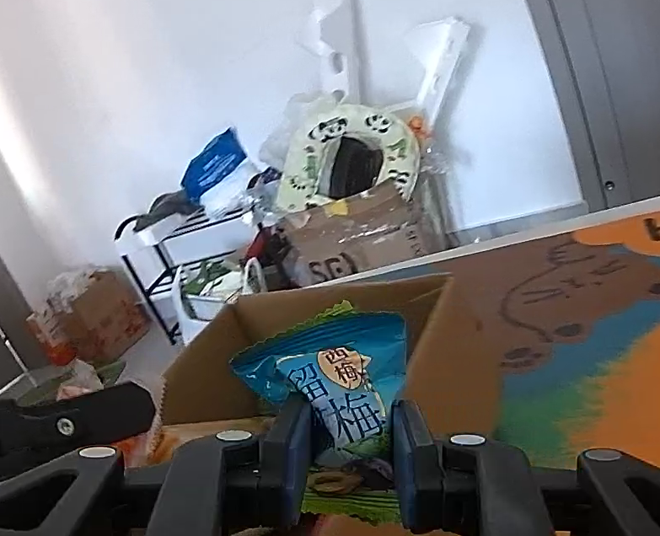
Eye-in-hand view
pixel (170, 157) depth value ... 2.2 metres
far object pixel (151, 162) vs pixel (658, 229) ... Pixel (151, 162)
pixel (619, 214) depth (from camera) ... 0.5 metres
